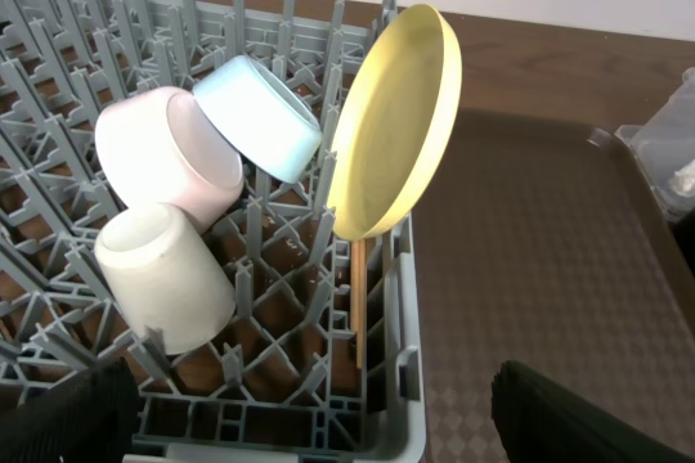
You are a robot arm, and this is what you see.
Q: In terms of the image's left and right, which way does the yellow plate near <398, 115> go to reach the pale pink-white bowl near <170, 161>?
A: left
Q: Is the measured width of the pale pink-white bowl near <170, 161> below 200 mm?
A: yep
